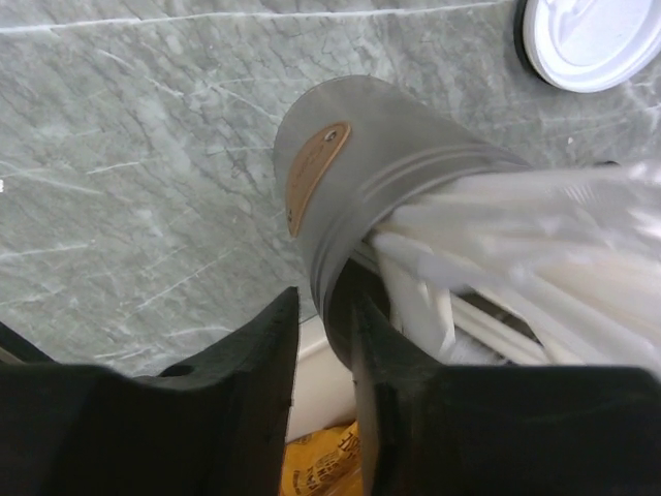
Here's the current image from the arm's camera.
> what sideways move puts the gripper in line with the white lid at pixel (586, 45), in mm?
159 mm to the right, more or less.
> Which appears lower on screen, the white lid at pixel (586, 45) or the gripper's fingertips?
In the shot, the gripper's fingertips appear lower than the white lid at pixel (586, 45).
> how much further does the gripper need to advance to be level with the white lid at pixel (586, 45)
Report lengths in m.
Approx. 0.177 m.
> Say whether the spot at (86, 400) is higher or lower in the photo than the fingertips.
In the photo, the spot at (86, 400) appears lower than the fingertips.
